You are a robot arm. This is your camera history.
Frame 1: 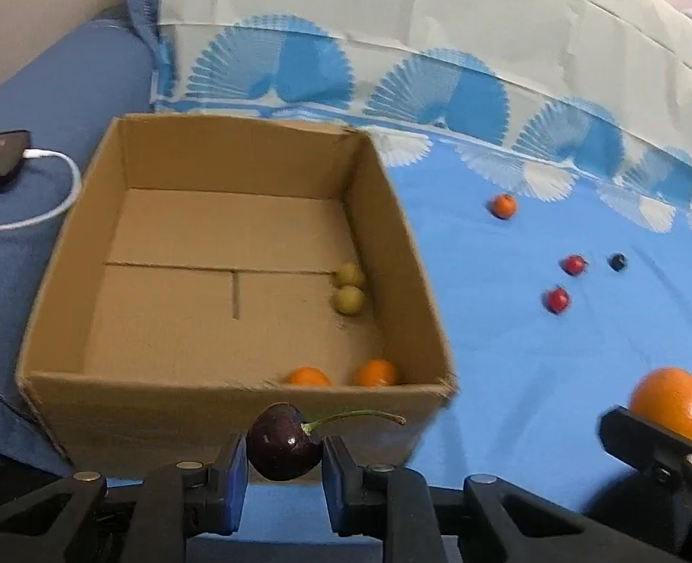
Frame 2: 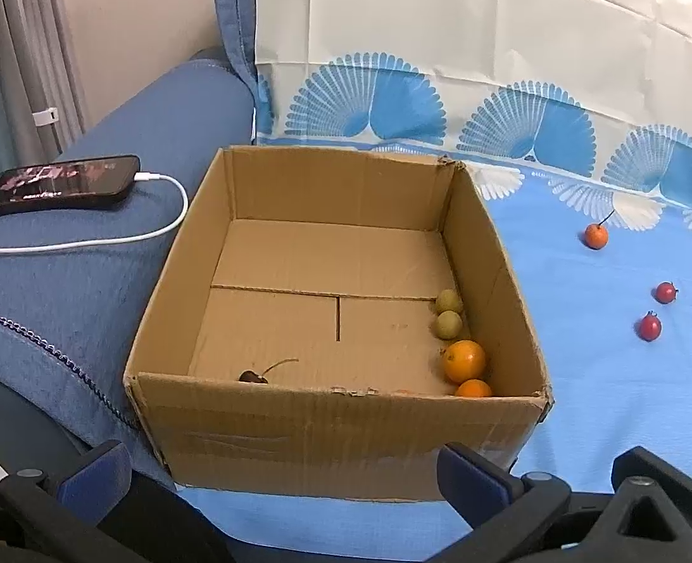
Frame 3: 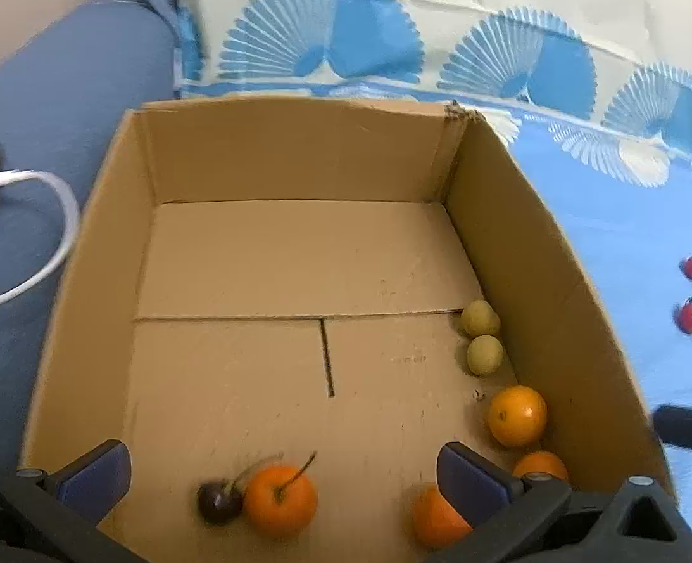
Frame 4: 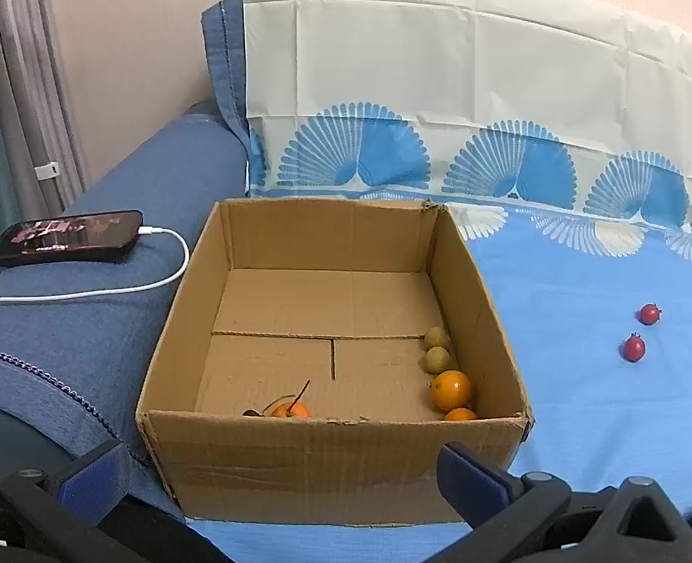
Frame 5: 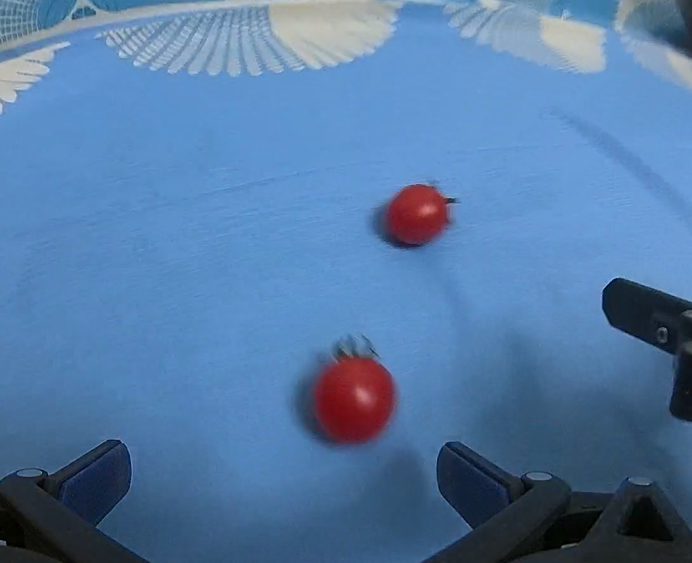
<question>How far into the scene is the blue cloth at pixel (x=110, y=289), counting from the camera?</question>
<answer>19.1 centimeters</answer>
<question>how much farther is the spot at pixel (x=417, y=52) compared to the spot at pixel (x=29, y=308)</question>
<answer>18.5 centimeters</answer>
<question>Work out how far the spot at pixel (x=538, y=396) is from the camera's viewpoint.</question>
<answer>18.9 centimeters</answer>
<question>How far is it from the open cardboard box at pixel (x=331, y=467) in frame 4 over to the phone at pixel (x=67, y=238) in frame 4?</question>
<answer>32.9 centimeters</answer>
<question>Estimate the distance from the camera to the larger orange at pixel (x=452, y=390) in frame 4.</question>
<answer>41.6 centimeters</answer>
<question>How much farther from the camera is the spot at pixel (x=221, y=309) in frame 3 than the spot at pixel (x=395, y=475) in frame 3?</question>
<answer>6.4 centimeters</answer>
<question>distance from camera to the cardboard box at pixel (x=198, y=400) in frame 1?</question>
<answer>26.1 centimeters</answer>
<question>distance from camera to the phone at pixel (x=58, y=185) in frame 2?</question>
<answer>36.7 centimeters</answer>
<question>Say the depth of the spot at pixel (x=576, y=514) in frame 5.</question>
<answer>8.0 centimeters</answer>
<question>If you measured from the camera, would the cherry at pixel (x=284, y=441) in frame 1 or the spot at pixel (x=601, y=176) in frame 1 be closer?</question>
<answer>the cherry at pixel (x=284, y=441) in frame 1</answer>
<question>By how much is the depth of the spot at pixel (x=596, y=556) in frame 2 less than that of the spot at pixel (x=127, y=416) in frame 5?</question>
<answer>9.9 centimeters</answer>
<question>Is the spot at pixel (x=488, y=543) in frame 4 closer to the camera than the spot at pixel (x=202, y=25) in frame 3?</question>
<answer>yes</answer>
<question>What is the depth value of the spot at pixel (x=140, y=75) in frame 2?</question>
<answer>94.6 centimeters</answer>
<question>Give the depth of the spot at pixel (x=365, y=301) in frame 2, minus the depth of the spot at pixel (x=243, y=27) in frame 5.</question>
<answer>14.4 centimeters</answer>
